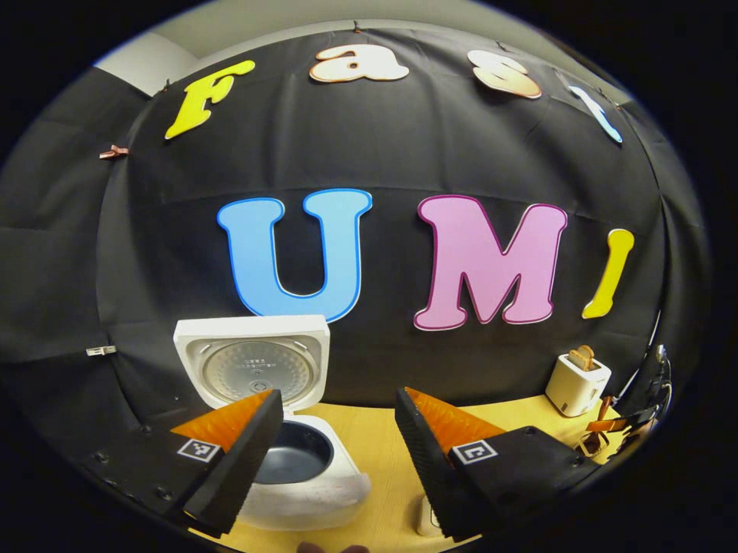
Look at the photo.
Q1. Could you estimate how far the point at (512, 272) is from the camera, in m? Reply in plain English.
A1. The point at (512, 272) is at a depth of 0.453 meters.

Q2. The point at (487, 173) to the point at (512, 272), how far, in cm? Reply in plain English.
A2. A string stretched from the point at (487, 173) to the point at (512, 272) would measure 23.4 centimeters.

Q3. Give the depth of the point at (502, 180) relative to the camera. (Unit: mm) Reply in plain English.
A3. The point at (502, 180) has a depth from the camera of 416 millimeters.

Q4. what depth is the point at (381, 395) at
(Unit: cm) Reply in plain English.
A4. The point at (381, 395) sits 58.4 centimeters from the camera.

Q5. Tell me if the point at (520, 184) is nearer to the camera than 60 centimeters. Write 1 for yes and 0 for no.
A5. 1

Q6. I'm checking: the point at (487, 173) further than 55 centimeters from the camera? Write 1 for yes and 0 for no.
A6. 0

